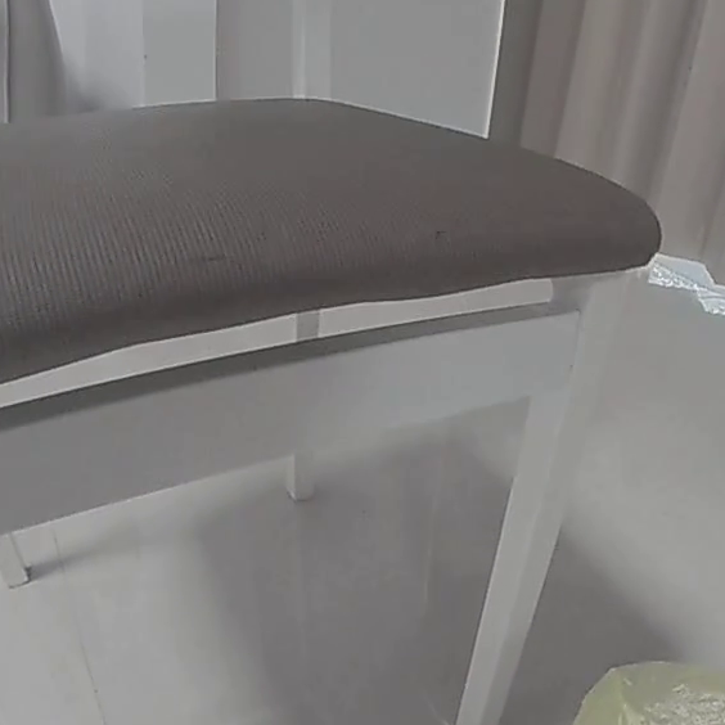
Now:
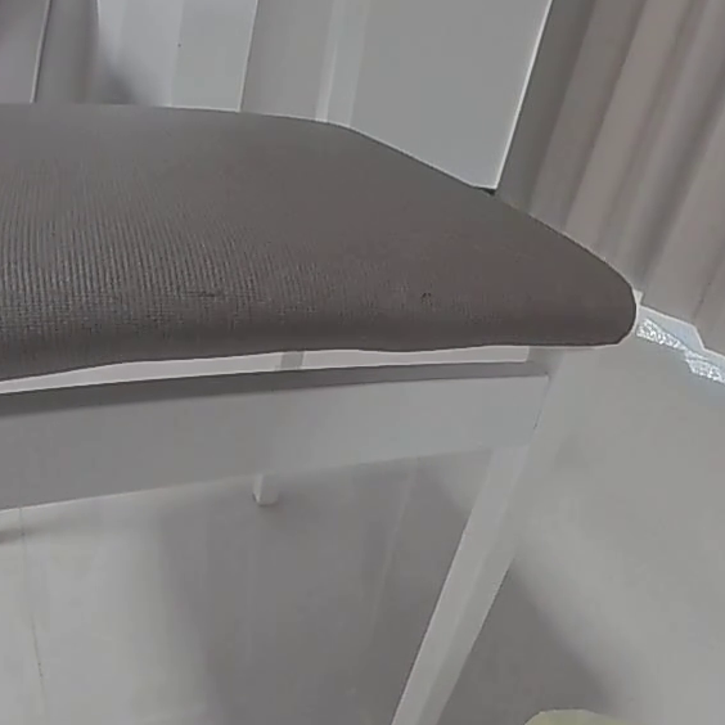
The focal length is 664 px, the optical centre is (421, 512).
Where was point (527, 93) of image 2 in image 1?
[500, 56]
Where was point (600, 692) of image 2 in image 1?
[669, 646]
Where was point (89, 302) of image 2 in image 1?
[82, 285]
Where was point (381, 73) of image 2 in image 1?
[351, 59]
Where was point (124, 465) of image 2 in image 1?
[145, 461]
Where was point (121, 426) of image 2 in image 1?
[136, 418]
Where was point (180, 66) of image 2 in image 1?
[149, 77]
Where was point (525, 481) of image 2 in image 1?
[567, 427]
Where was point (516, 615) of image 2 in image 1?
[573, 578]
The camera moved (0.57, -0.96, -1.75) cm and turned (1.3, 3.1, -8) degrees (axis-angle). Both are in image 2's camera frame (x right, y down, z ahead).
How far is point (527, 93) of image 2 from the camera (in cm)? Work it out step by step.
In image 1: (500, 56)
Lens distortion: too large to triangulate
Depth by eye: about 189.3 cm
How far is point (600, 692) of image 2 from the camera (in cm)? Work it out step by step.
In image 1: (669, 646)
Lens distortion: too large to triangulate
Depth by eye: about 68.5 cm
